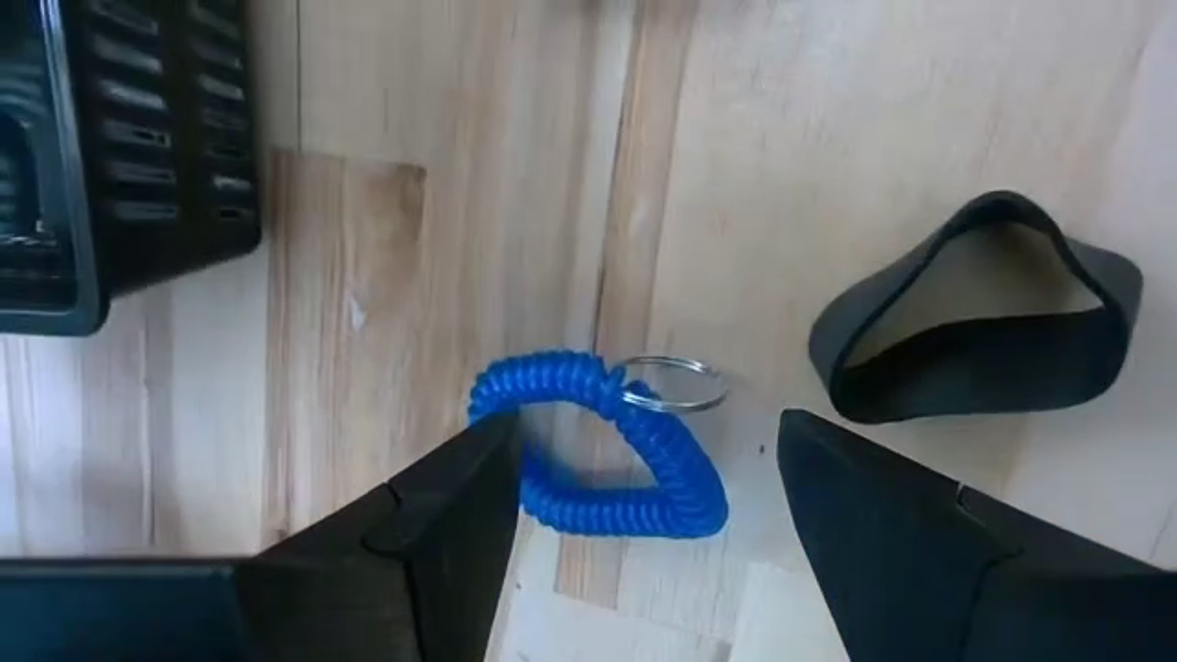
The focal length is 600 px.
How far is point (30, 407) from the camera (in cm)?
18.5
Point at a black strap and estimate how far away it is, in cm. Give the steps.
Pixel: (1032, 361)
Opposite edges: (967, 207), (983, 412)
Size in the image = sqrt((983 - 967)**2 + (412 - 207)**2) = 206 px
Real size ~ 3.6 cm
Depth = focal length * real size / size in the image = 600 * 3.6 / 206 = 10.5 cm
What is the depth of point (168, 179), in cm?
11.7
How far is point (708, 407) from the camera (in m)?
0.13
